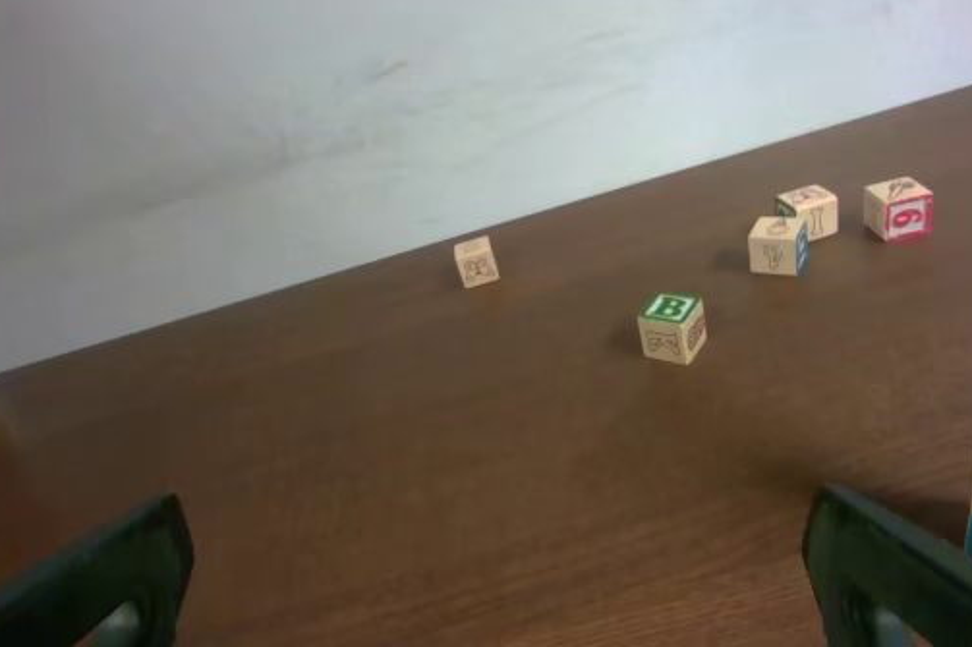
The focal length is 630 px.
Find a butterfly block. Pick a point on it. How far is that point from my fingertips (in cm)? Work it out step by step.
Where the fingertips would meet: at (495, 522), depth ≈ 9.5 cm
Butterfly block: at (669, 319), depth ≈ 37.0 cm
Forward = object depth − fingertip depth = 37.0 − 9.5 = 27.5 cm
Right of the fingertips ≈ 10.0 cm
Down from the fingertips ≈ -2.3 cm
Total distance = √(forward² + right² + down²) = √(27.5² + 10.0² + (-2.3)²) = 29.4 cm
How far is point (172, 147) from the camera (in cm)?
56.4
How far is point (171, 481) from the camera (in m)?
0.42
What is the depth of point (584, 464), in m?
0.33
